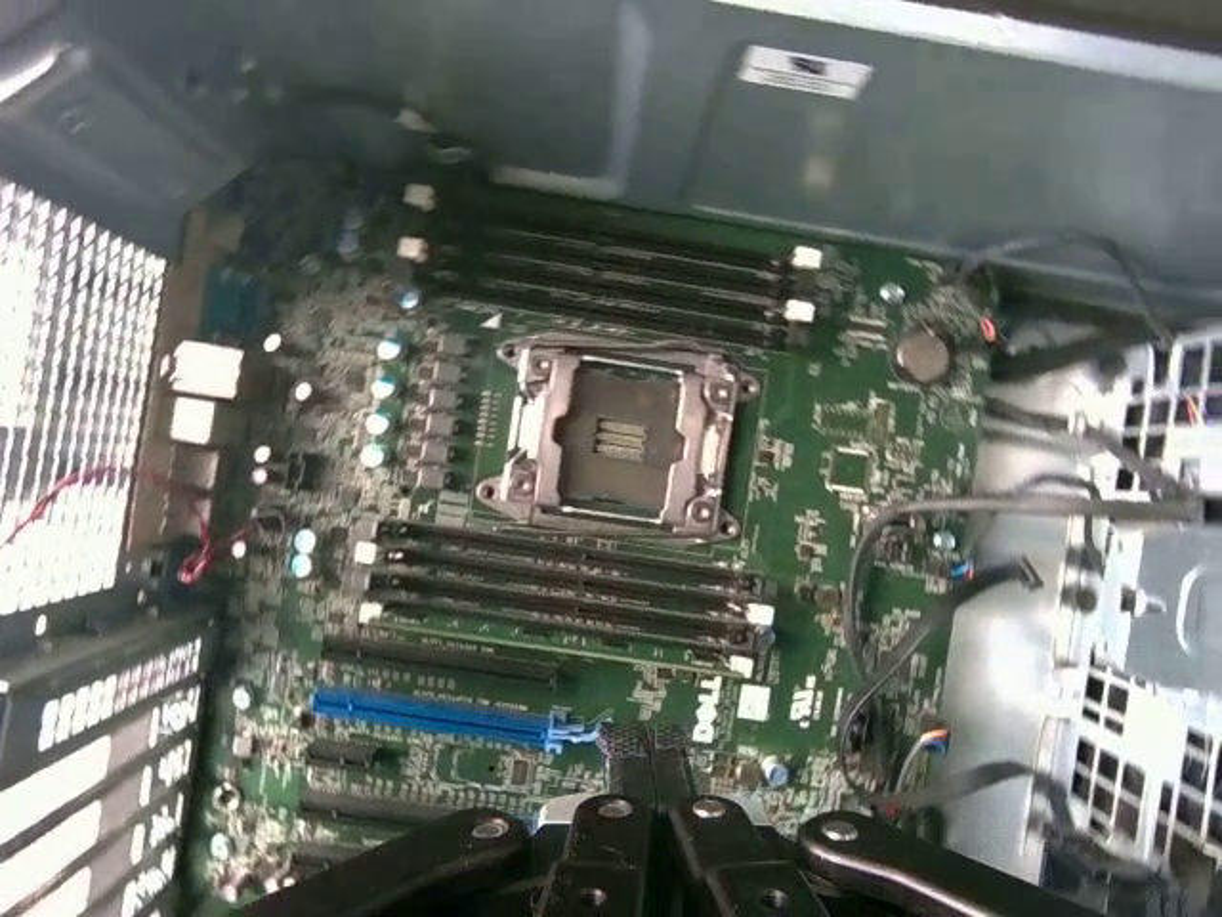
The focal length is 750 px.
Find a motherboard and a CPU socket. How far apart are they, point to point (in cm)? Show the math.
Motherboard: at (569, 453), depth ≈ 29.6 cm
CPU socket: at (621, 428), depth ≈ 29.9 cm
Offset in the image plane ≈ 2.3 cm
Depth offset = 29.9 - 29.6 = 0.3 cm
Straight-line distance = sqrt(offset in the image plane^2 + depth offset^2) = sqrt(2.3^2 + 0.3^2) = 2.3 cm
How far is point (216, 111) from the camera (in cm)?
22.4
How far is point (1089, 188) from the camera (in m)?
0.23
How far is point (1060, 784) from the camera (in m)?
0.31
